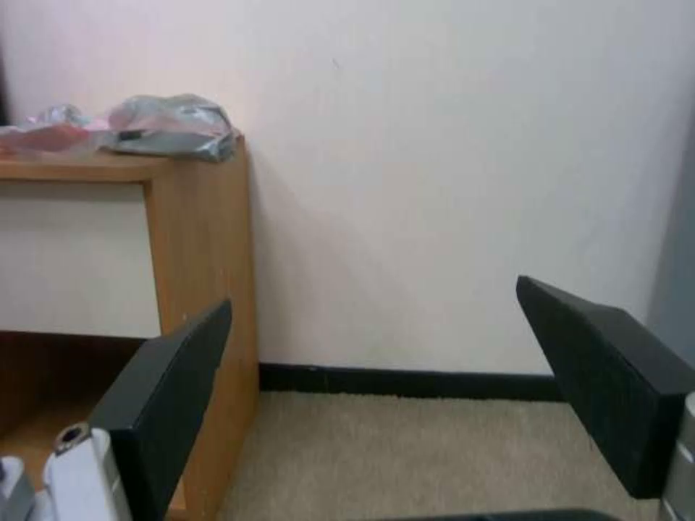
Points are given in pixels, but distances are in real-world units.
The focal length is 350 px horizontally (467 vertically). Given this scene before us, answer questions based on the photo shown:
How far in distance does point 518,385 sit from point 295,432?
49.1cm

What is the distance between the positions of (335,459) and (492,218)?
0.47 meters

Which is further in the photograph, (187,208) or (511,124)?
(511,124)

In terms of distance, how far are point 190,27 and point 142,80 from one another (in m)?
0.13

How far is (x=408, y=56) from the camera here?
62.5 cm

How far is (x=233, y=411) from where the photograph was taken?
66.7 cm

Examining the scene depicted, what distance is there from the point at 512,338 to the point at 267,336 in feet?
1.76

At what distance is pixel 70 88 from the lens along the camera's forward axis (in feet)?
2.27

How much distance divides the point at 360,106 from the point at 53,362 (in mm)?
721

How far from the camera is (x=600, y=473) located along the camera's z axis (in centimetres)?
65.7

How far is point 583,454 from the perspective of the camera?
2.265 ft

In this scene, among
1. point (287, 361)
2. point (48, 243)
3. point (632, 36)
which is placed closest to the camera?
point (48, 243)

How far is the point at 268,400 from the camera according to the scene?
2.670 feet

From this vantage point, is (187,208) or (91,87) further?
(91,87)

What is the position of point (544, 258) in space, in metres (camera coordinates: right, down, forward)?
(0.390, -0.005, 0.695)

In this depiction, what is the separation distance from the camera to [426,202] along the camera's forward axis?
0.69 m

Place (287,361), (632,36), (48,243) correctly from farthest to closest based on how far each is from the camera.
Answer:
(287,361), (632,36), (48,243)

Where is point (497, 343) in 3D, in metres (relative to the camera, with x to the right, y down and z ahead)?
(0.322, 0.131, 0.752)

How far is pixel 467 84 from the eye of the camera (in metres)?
0.63

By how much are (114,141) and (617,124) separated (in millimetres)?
795

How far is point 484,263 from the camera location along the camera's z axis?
709 mm

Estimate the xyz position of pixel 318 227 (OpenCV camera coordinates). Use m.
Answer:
(-0.061, -0.053, 0.725)
